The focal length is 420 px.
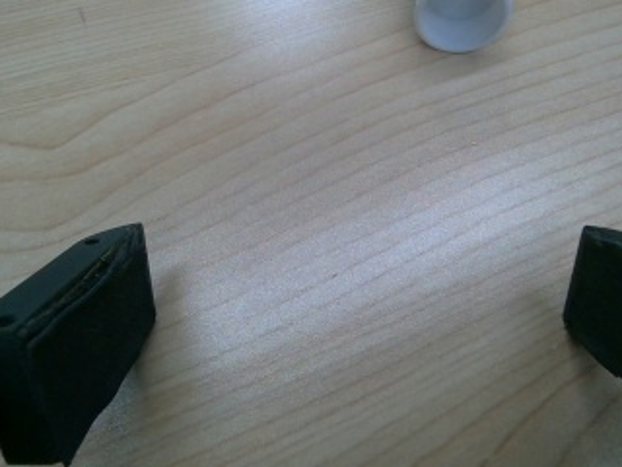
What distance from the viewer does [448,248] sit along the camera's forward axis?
0.331ft

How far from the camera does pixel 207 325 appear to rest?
94mm

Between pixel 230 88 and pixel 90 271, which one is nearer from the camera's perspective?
pixel 90 271

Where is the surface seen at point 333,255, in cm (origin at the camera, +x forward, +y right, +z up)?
(10.1, 0.5, -0.5)

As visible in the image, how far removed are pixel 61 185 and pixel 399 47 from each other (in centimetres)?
10.3

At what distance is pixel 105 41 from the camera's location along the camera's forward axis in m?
0.130

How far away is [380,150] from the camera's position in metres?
0.112

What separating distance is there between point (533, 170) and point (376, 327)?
60mm

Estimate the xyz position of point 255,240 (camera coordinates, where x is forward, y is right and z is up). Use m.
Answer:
(0.102, -0.013, -0.002)

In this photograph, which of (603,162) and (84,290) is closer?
(84,290)

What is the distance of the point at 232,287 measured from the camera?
98 millimetres

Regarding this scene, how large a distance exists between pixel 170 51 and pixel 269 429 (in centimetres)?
11.0

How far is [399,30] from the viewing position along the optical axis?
13.0 cm

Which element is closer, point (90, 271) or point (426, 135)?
point (90, 271)

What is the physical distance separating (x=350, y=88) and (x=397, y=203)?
39mm

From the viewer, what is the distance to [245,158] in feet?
0.367

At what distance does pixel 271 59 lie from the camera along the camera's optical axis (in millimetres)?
126

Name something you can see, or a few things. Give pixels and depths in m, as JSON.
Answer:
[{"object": "glue stick", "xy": [463, 22], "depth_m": 0.116}]
